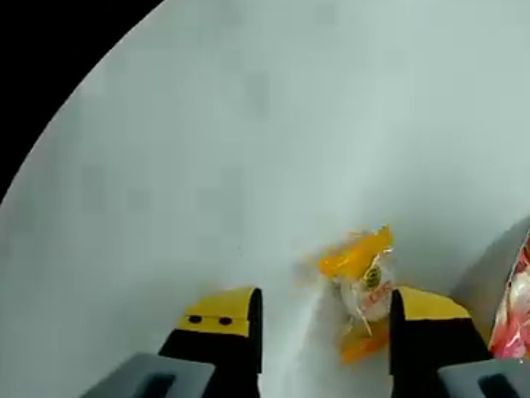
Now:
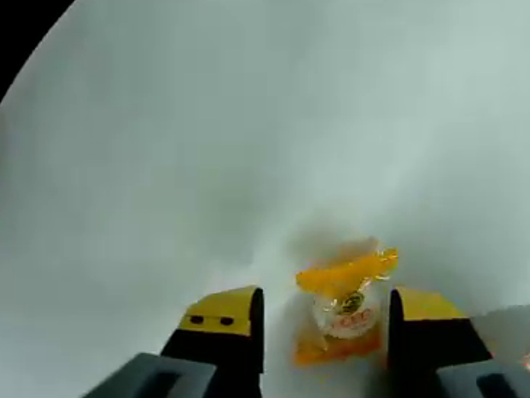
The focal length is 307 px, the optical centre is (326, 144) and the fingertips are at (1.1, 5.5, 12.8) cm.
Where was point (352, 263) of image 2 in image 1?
[360, 243]
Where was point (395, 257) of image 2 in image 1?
[390, 232]
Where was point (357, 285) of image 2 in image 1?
[371, 260]
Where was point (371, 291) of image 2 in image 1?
[383, 264]
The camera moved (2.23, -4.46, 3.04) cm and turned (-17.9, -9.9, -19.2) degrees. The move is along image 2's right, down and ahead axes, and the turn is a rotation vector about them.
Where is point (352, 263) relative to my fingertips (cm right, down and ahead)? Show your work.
Match in image 1: (360, 243)
Lens distortion: small
Without the rotation = (360, 243) rotated by (17.9, 9.9, 19.2) degrees = (393, 161)
Shift in y = 161 - 263 = -102 px
Pixels from centre = 161 - 144 = 17 px
Depth = (focal length * move down - pixels from centre * move ahead) / shift = (307 * (-4.46) - 17 * 3.04) / (-102) = (-1369.22 - 51.68) / (-102) = -1420.9 / (-102) = 13.9 cm
Right of the camera: about 1.2 cm
Down from the camera: about 5.7 cm
Offset = (right, down, depth) - fingertips = (1.2, 5.7, 13.9) - (1.1, 5.5, 12.8) = (0.1, 0.2, 1.1) cm
Between the fingers? maybe
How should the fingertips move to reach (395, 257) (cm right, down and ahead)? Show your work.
Match in image 1: (390, 232)
Lens distortion: small
Without the rotation = (390, 232) rotated by (17.9, 9.9, 19.2) degrees = (425, 162)
Shift in y = 162 - 257 = -95 px
Pixels from centre = 162 - 144 = 18 px
Depth = (focal length * move down - pixels from centre * move ahead) / shift = (307 * (-4.46) - 18 * 3.04) / (-95) = (-1369.22 - 54.72) / (-95) = -1423.94 / (-95) = 15.0 cm
Right of the camera: about 3.6 cm
Down from the camera: about 5.9 cm
Offset = (right, down, depth) - fingertips = (3.6, 5.9, 15.0) - (1.1, 5.5, 12.8) = (2.5, 0.4, 2.2) cm
Between the fingers? no
